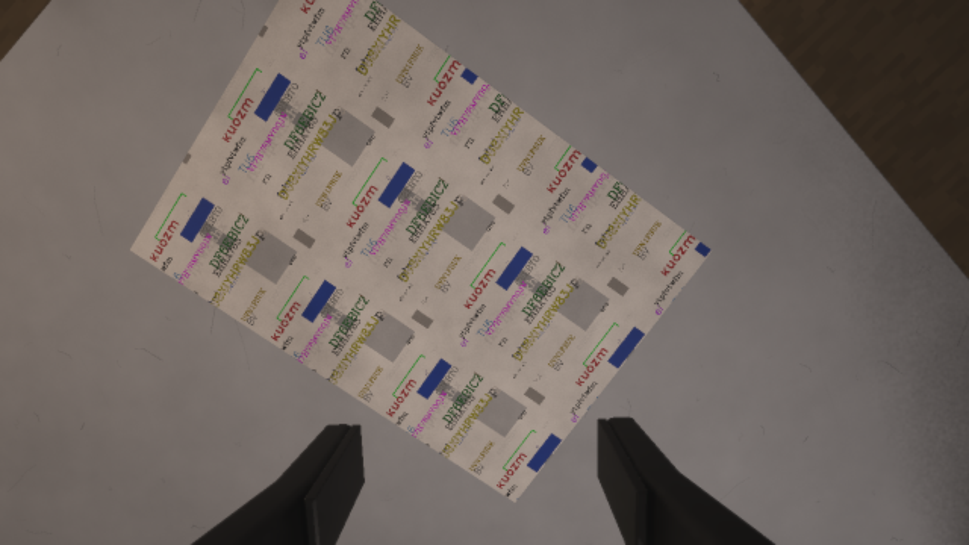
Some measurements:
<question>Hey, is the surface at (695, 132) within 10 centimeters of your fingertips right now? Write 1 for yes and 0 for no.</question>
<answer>0</answer>
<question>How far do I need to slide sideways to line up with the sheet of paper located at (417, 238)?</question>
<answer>4.2 centimeters to the left</answer>
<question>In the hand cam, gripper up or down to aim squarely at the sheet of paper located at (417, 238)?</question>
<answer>up</answer>
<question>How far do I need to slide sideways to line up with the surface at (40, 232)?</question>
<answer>27.7 centimeters to the left</answer>
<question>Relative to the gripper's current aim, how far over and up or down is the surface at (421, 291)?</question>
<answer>4.0 centimeters to the left; 1.5 centimeters up</answer>
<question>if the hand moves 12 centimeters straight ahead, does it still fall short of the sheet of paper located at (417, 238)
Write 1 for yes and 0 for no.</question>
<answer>1</answer>
